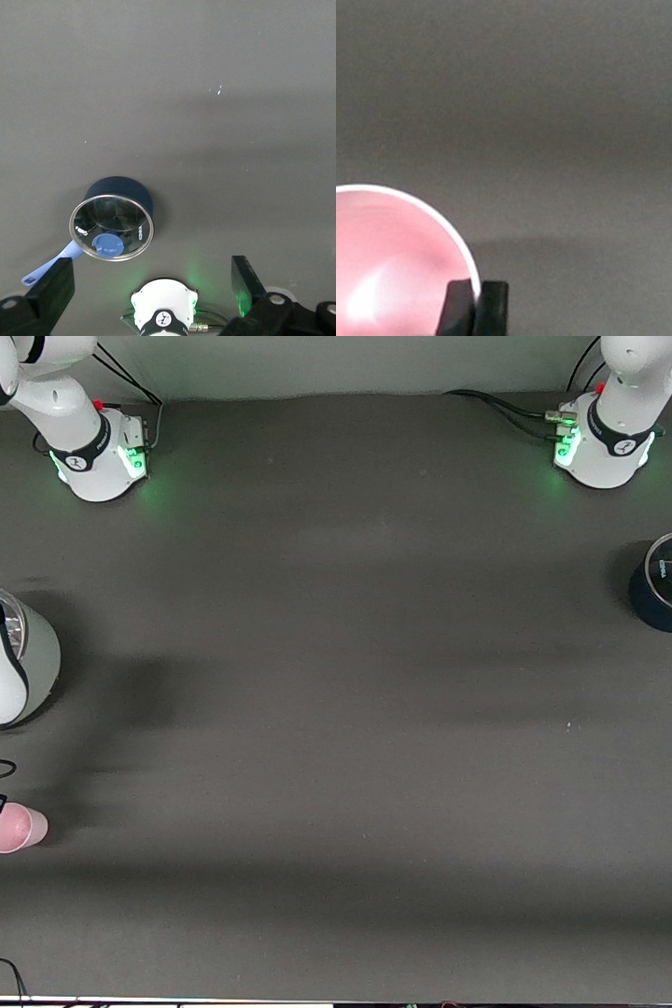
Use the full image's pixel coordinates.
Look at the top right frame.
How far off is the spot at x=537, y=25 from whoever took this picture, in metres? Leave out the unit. 0.256
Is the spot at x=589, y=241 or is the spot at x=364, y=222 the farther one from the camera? spot at x=589, y=241
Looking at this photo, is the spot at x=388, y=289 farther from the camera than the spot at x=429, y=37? Nope
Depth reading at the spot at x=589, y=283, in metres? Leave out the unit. 0.239
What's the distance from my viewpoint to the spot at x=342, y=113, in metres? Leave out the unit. 0.246
